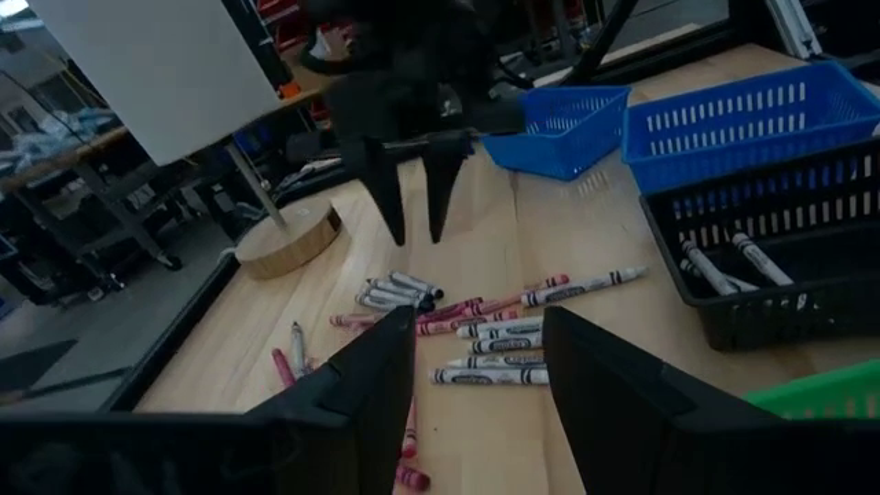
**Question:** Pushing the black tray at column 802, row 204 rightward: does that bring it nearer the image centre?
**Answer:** no

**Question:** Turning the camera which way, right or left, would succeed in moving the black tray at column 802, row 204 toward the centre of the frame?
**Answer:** right

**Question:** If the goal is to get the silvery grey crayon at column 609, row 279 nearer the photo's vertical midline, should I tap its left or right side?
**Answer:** right

